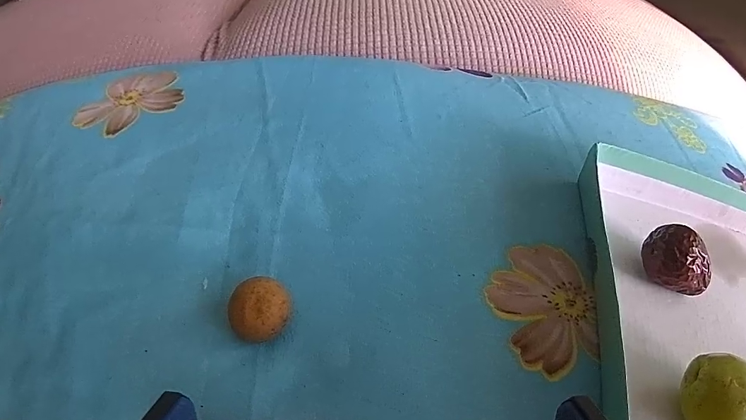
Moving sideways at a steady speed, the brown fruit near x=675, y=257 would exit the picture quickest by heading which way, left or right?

right

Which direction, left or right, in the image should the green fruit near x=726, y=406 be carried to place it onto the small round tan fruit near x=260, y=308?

left

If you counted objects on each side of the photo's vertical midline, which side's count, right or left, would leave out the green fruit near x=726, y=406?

left

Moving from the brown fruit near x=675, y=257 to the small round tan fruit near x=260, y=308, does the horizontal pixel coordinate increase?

no

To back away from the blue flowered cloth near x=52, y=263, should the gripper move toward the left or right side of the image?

right

